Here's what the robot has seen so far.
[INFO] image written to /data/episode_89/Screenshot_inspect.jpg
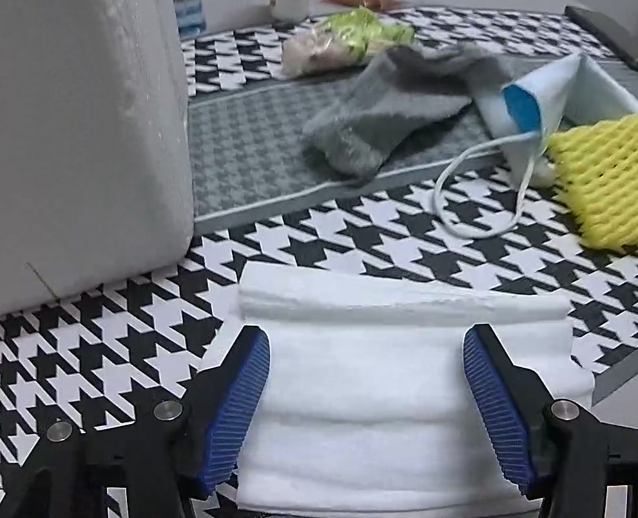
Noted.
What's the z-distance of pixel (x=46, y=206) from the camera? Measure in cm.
11.4 centimeters.
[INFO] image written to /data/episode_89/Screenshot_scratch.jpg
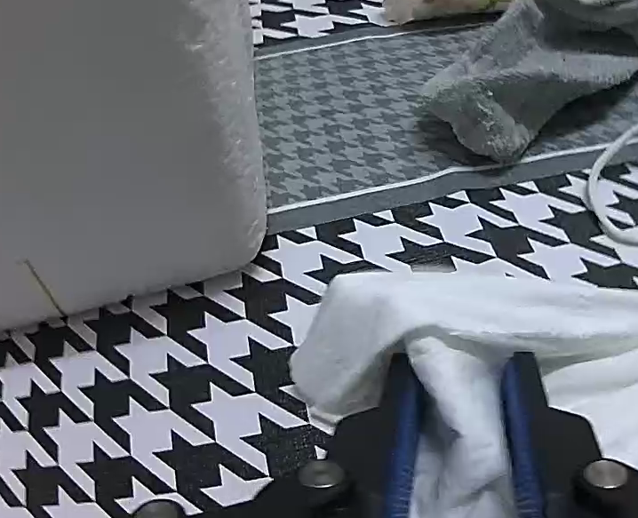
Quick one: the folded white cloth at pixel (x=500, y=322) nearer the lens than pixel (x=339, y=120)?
Yes.
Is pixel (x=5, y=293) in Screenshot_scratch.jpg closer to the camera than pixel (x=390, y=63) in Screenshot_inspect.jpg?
Yes.
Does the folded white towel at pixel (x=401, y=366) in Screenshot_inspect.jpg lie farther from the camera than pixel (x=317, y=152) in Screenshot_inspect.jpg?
No.
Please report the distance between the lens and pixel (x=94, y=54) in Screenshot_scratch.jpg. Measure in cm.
10.5 centimeters.
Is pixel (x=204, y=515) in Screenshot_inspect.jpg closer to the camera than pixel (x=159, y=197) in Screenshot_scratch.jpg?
Yes.
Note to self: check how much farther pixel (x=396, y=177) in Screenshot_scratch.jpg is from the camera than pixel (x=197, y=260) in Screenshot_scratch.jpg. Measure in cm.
2.6 centimeters.
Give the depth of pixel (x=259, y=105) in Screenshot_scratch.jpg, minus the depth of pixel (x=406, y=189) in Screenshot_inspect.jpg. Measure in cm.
4.3 centimeters.
